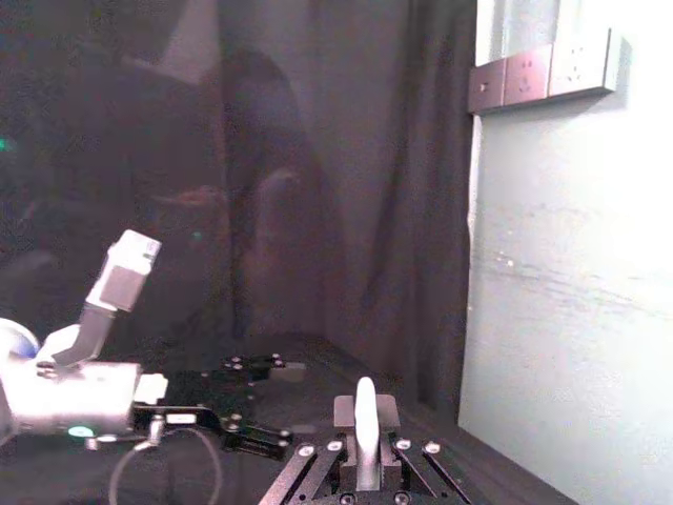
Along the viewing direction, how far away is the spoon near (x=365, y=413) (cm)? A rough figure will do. About 16 cm
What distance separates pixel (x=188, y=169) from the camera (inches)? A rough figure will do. About 28 in
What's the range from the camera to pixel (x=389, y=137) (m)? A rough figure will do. About 0.82 m
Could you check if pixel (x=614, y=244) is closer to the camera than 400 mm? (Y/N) N
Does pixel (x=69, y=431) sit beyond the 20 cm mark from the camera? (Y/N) Y
